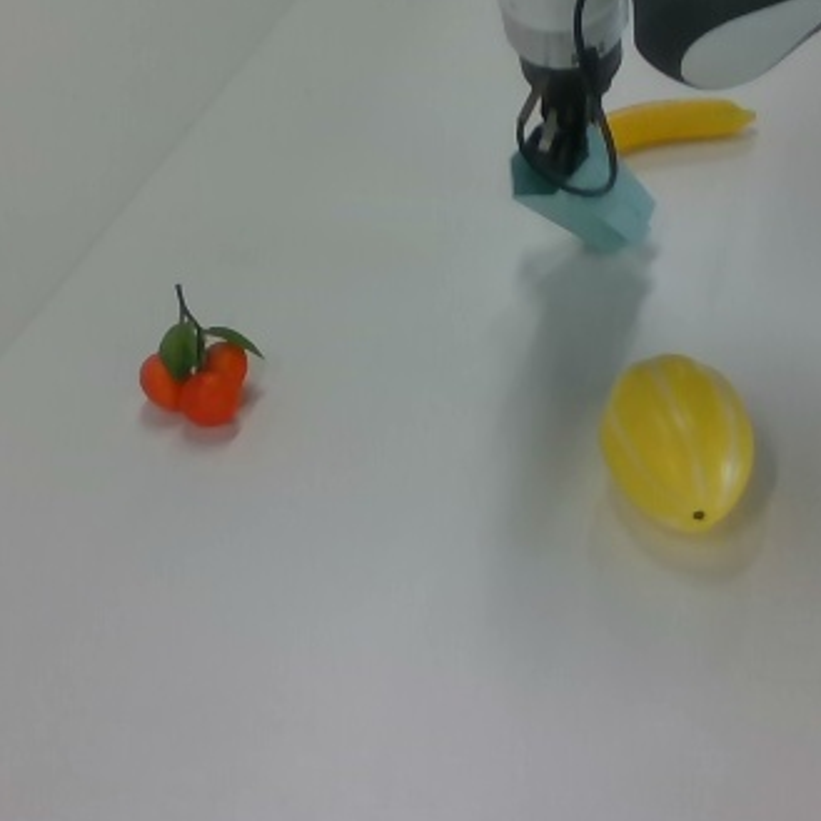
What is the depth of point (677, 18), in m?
0.90
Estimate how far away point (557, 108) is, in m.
1.11
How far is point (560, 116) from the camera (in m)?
1.12
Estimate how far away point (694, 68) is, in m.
0.91
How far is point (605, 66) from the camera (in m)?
1.07
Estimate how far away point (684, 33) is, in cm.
89.6
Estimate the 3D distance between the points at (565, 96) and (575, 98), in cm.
0.8
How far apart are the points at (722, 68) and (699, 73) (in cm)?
1.3
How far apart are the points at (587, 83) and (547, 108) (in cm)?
4.5
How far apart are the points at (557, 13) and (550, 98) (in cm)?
11.7
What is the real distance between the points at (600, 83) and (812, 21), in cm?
21.3
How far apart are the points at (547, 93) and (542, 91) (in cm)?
0.4
